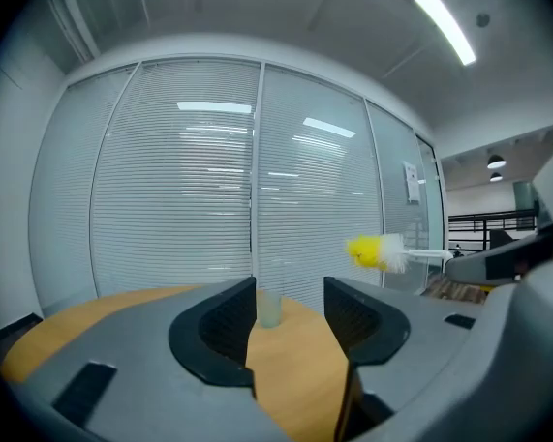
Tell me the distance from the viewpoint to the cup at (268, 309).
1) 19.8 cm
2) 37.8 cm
2) 37.8 cm
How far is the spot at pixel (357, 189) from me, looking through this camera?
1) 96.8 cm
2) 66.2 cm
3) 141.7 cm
1) 96.8 cm
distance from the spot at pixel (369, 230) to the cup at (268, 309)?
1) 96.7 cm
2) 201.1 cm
1) 96.7 cm
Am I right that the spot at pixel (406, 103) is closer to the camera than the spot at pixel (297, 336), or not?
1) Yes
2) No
2) No
